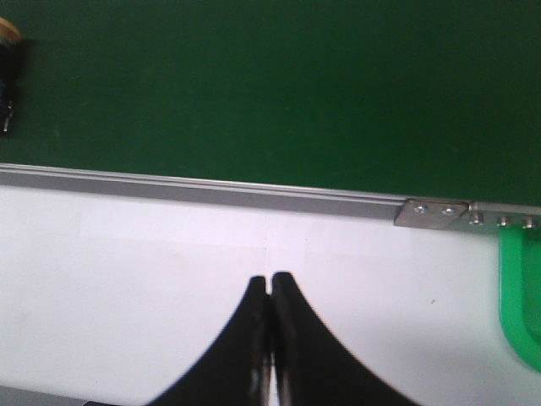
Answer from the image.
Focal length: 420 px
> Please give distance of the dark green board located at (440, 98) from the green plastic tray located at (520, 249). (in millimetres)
The distance is about 107 mm.
